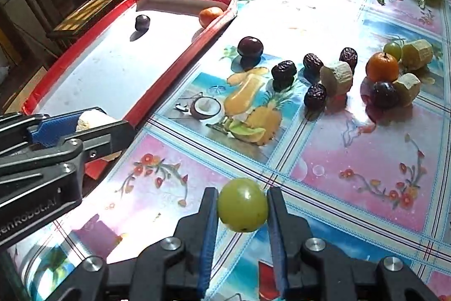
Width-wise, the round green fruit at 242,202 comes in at 0.022 m.
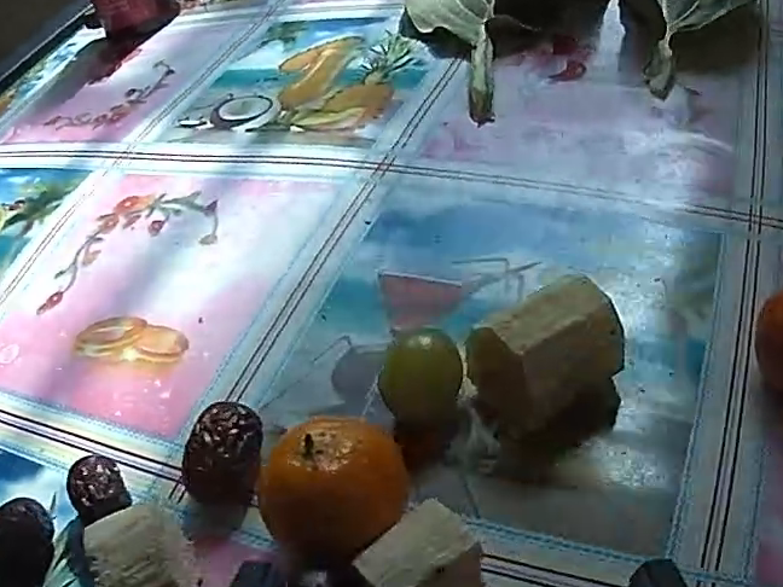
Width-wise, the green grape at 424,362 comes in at 0.022 m.
